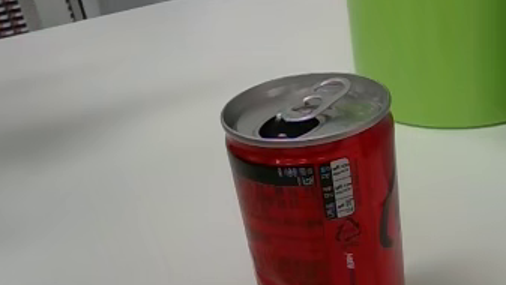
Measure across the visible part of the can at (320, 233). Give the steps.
Real size ≈ 4.8 cm
Edges: (249, 246), (398, 219)
Size in pixels = √((398 - 249)² + (246 - 219)²) = 151 px
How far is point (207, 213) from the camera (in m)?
0.33
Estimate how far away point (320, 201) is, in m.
0.17
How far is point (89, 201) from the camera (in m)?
0.35
